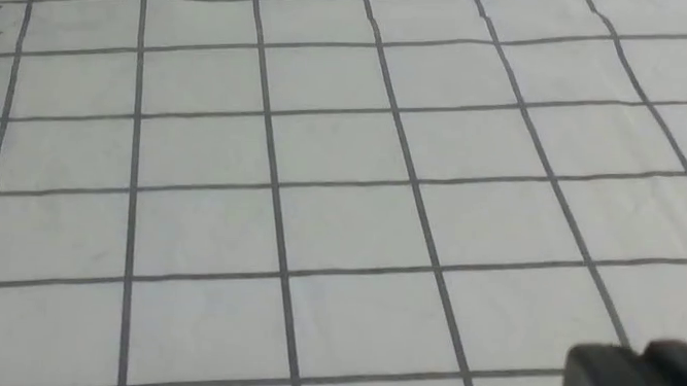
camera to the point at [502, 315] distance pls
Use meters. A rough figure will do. 0.29 m
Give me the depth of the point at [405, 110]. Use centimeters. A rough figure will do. 36 cm
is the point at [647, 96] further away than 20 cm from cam Yep
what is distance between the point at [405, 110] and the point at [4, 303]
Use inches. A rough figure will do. 6 in
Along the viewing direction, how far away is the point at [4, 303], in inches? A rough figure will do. 11 in
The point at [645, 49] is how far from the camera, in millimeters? 395 mm
